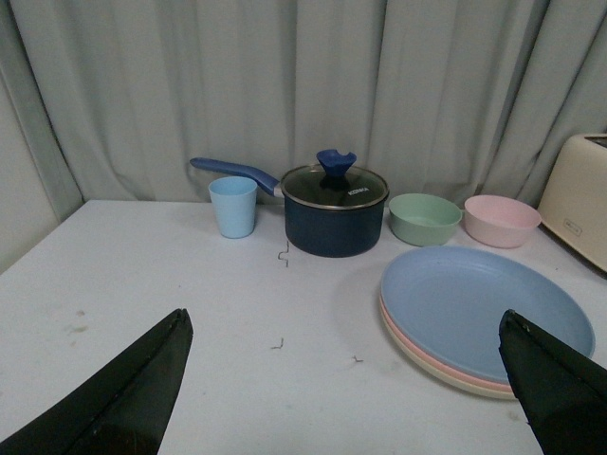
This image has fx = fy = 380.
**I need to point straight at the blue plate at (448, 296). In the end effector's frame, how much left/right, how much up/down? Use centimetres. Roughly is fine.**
right by 18 and down by 25

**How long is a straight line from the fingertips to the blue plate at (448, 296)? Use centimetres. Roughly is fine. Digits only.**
44

